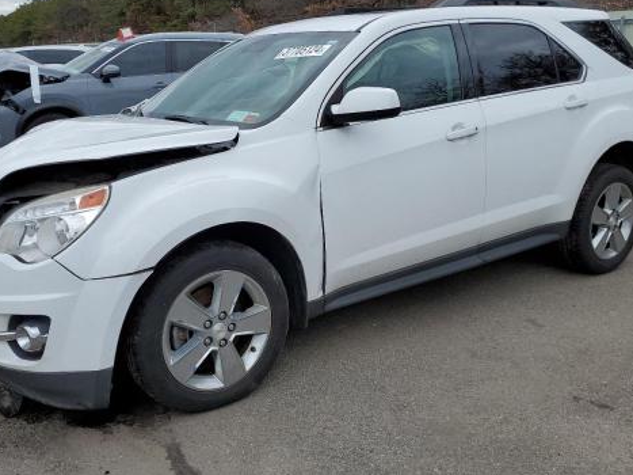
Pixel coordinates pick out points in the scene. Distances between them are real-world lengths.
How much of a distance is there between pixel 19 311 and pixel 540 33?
3.47 m

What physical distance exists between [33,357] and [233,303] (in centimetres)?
85

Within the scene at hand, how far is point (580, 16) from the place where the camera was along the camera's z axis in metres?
4.76

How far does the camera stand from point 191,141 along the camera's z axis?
3.00 m

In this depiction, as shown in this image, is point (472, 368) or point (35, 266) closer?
point (35, 266)

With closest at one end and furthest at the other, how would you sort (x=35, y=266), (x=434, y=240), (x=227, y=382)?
(x=35, y=266), (x=227, y=382), (x=434, y=240)

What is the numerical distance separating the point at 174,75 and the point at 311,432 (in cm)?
735

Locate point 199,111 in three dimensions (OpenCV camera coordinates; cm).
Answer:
(-63, -67, 376)

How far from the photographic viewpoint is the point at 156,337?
2.87 m

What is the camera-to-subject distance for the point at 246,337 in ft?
10.7

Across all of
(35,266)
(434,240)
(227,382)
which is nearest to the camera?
(35,266)

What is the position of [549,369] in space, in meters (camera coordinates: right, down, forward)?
(1.14, 0.65, 3.59)

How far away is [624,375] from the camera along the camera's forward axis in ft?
11.6

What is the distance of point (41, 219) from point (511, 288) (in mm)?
3114

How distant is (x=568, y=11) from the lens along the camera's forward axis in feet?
15.5

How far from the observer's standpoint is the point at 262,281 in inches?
124

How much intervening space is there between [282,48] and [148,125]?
3.12 feet

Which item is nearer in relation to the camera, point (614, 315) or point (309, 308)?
point (309, 308)

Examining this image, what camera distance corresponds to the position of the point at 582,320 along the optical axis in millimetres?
4197

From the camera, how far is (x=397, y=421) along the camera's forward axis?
3.10 meters

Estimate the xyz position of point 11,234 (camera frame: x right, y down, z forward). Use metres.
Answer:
(-1.23, -0.01, 2.79)

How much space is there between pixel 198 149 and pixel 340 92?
824mm
